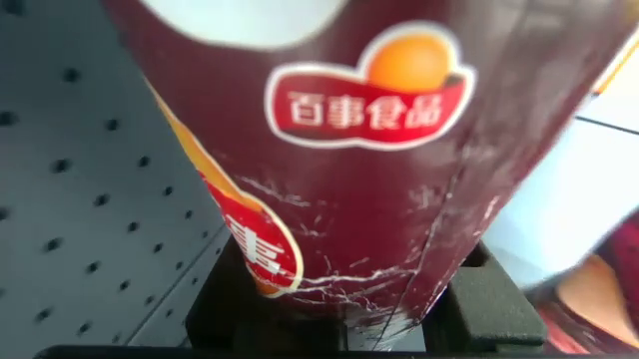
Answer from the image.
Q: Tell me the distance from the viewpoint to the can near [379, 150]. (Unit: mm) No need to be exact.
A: The scene depth at the can near [379, 150] is 37mm.
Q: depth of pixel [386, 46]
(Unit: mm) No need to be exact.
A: Measured from the camera, pixel [386, 46] is 30mm away.
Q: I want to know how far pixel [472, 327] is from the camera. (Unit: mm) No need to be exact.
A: Pixel [472, 327] sits 63mm from the camera.
